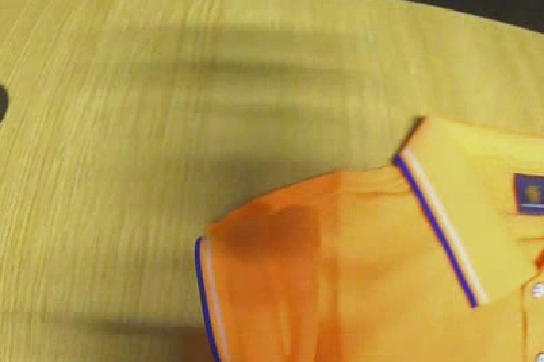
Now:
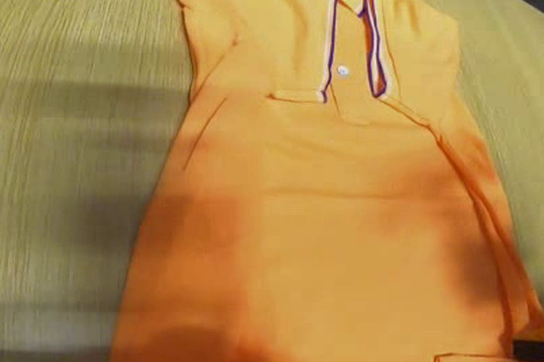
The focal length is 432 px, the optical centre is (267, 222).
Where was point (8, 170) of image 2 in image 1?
out of view
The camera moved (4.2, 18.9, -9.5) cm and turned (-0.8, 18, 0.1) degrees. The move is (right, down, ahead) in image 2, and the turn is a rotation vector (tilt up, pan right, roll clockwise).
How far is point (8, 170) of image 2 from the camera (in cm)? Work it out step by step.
Same point in image 1: out of view, so can't triangulate
Depth ~ 21.3 cm
